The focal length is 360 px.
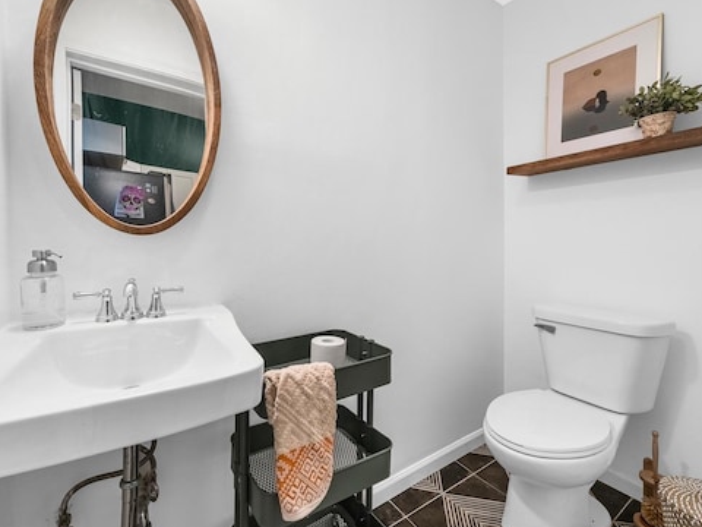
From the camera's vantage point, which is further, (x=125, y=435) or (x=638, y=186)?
(x=638, y=186)

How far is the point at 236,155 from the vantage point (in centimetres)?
112

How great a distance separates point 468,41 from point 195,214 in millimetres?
1642

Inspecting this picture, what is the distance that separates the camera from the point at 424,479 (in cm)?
171

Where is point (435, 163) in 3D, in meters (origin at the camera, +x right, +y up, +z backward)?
(0.39, 0.48, -1.70)

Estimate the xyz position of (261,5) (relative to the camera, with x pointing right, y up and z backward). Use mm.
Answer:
(-309, 873, -1154)

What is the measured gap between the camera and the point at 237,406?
67 cm

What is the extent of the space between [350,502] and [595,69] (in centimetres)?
207

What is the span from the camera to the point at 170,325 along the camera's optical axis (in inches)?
35.5

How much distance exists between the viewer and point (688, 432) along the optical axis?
4.91 feet

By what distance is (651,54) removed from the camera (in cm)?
152

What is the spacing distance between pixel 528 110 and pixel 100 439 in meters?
2.19

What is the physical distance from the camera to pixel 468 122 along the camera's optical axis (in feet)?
6.04

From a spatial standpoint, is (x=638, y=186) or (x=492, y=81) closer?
(x=638, y=186)

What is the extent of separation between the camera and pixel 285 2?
3.97 feet

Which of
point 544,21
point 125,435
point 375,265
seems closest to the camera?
point 125,435

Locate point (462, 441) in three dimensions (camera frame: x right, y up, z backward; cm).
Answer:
(56, -90, -189)

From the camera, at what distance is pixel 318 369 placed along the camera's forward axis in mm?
920

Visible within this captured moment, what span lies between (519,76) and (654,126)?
78cm

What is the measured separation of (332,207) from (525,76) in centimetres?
138

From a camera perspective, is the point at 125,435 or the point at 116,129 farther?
the point at 116,129

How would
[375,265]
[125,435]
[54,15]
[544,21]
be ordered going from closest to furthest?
[125,435]
[54,15]
[375,265]
[544,21]

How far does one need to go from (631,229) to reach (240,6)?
1.76 meters
